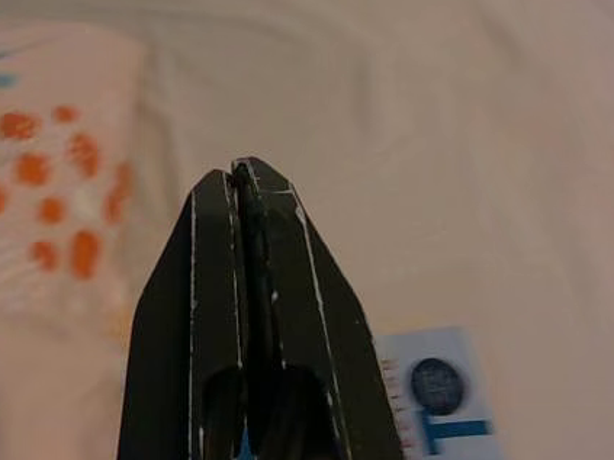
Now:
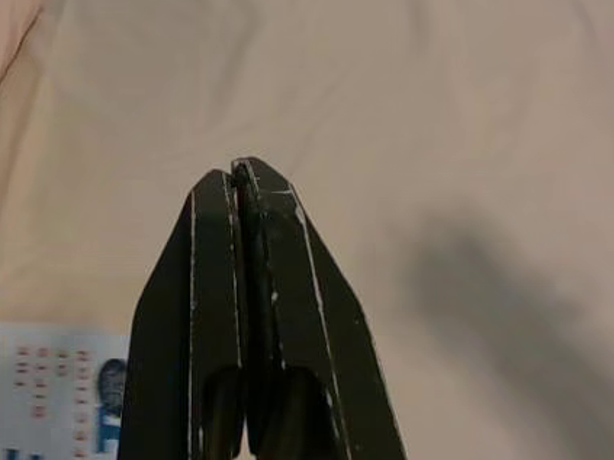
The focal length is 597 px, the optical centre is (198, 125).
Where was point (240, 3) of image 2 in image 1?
[330, 41]
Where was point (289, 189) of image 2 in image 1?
on the gripper
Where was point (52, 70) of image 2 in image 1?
[178, 120]
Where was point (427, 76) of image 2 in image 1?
[526, 82]
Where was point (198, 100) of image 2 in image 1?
[338, 128]
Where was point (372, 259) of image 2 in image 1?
[567, 238]
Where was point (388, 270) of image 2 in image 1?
[586, 245]
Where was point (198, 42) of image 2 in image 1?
[310, 78]
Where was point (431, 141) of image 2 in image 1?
[560, 134]
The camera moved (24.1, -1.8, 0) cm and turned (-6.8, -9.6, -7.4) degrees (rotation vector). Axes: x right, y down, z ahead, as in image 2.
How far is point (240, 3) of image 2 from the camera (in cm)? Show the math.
In image 1: (330, 41)
Lens distortion: small
Corrected for the turn = (330, 41) rotated by (6.8, 9.6, 7.4) degrees = (460, -14)
Shift in x = 460 - 240 = 220 px
Pixels from centre = 460 - 198 = 262 px
Depth = (focal length × move right - pixels from centre × move ahead) / shift = (597 × 24.1 - 262 × 0) / 220 = (14387.7 - 0) / 220 = 14387.7 / 220 = 65.4 cm
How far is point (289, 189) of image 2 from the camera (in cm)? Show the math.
In image 1: it moves with the camera, so can't triangulate
Depth ≈ 9.2 cm
